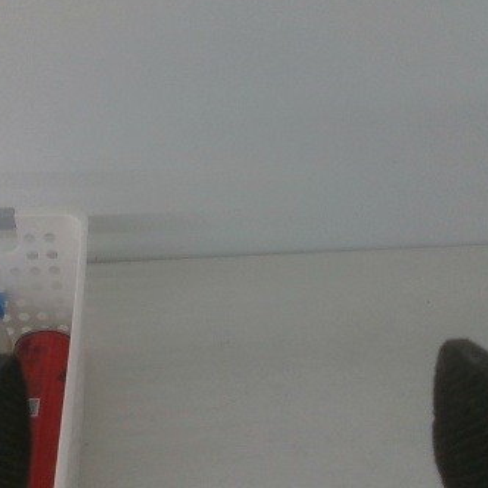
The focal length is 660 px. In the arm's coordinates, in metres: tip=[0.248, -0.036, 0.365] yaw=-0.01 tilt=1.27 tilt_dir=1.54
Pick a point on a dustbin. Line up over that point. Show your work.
Dustbin: pixel (58, 275)
Spot straight below the gripper: below the image
Gap right in the image ≈ -0.115 m
Gap up in the image ≈ 0.321 m
Image right, in the arm's axes = (cos(yaw), sin(yaw)) = (cos(-0.01), sin(-0.01)) = (1.000, -0.010)
Image up, in the arm's axes = (-sin(yaw), cos(yaw)) = (0.010, 1.000)
Move = gap right * image right + gap up * image up = -0.115 * (1.000, -0.010) + 0.321 * (0.010, 1.000) = (-0.112, 0.322) m
Target = tip + move = (0.248, -0.036) + (-0.112, 0.322) = (0.136, 0.286) m
Length of the move = sqrt((-0.112)^2 + 0.322^2) = 0.341 m
Lined up before the move (within 0.02 m)? 0.341 >= 0.02, so no
